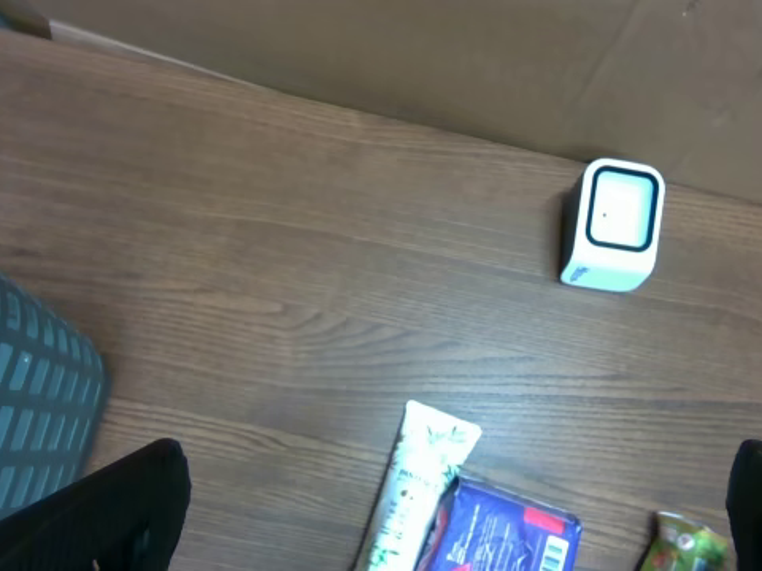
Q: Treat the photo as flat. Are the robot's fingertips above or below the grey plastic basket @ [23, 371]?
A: below
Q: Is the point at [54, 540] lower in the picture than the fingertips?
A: yes
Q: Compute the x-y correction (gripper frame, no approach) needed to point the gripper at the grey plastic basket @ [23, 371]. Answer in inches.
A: left 10.9 inches; down 4.8 inches
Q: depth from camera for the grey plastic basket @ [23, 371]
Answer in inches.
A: 13.0 inches
